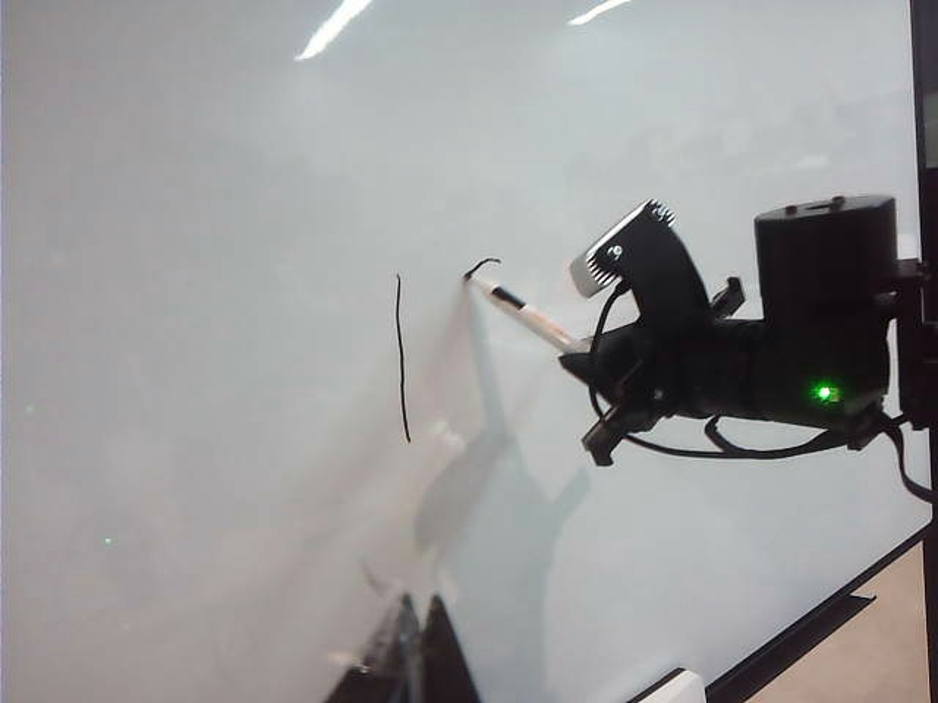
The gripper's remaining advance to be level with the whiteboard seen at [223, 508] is 281 mm.
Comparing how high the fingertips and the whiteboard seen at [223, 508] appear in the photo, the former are lower.
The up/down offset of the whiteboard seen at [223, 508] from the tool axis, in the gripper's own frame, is 234 mm down.
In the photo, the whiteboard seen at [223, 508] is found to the left of the gripper.
